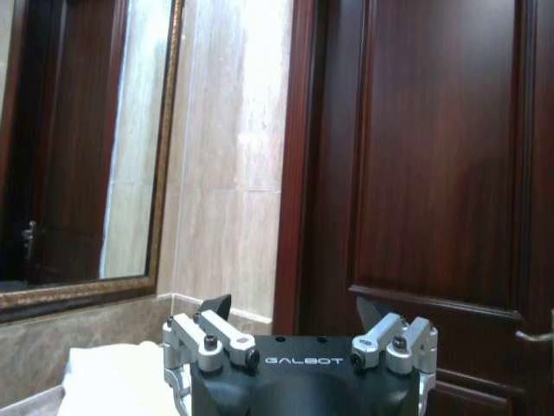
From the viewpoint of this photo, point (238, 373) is 118 millimetres away.
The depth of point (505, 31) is 746 millimetres.
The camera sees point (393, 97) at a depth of 834 millimetres.
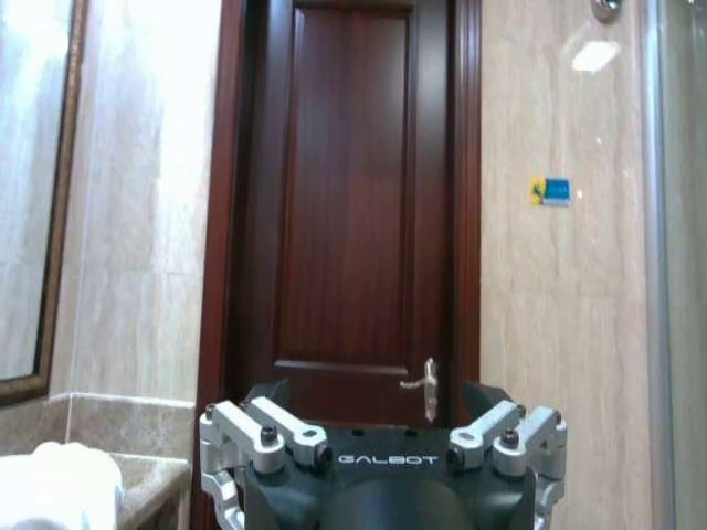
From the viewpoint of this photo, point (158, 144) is 1092 millimetres away.
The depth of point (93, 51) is 1095 millimetres.
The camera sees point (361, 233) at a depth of 1163 millimetres.
